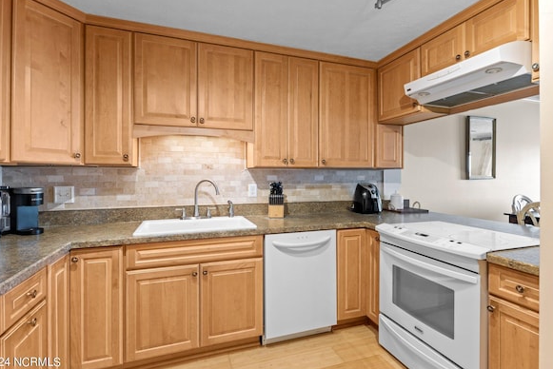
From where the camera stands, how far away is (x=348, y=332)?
7.51 ft

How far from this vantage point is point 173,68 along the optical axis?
6.75 feet

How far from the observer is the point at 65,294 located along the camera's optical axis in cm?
159

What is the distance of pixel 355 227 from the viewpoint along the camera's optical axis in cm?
224

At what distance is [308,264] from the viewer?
2.13 metres

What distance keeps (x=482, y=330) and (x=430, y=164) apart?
2124 mm

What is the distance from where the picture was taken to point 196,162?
240 cm

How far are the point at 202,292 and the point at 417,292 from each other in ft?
4.39

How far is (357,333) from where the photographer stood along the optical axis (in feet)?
7.46

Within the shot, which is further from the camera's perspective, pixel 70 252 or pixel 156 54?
pixel 156 54

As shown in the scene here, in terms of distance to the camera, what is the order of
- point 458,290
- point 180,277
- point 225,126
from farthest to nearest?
point 225,126 → point 180,277 → point 458,290

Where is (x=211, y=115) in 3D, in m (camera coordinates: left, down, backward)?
(0.48, -0.52, -2.16)

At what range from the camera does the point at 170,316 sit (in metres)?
1.84

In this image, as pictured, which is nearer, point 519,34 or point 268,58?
point 519,34

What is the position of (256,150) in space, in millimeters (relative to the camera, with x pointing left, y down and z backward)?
(156, -268, -2289)

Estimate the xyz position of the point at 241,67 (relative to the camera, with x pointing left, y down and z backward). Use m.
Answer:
(0.27, -0.91, -2.22)

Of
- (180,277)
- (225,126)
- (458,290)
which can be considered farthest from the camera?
(225,126)

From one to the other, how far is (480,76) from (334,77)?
3.69 ft

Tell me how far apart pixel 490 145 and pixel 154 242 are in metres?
4.03

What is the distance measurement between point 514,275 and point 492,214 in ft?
10.1

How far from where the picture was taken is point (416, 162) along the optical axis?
10.1 feet

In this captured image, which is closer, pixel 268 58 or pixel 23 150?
pixel 23 150

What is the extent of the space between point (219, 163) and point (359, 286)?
1505 mm
